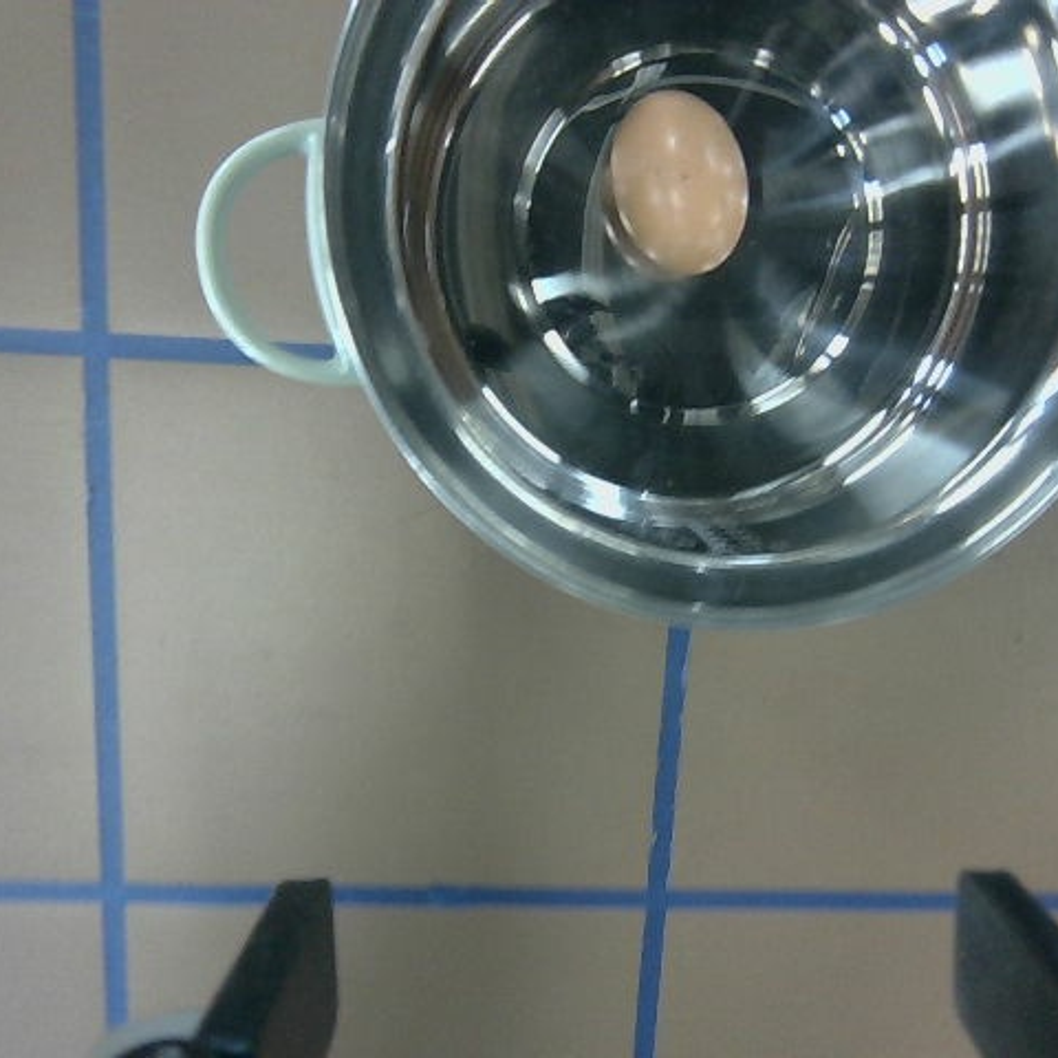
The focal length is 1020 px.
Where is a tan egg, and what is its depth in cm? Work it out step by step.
Pixel: (675, 155)
Opposite edges: (678, 91), (678, 276)
Apparent span = 276 - 91 = 185 px
Real span ~ 5.9 cm
Distance = focal length * real span / apparent span = 1020 * 5.9 / 185 = 32.5 cm
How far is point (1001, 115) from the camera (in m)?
0.321
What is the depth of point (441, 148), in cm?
31.5
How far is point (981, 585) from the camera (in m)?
0.436
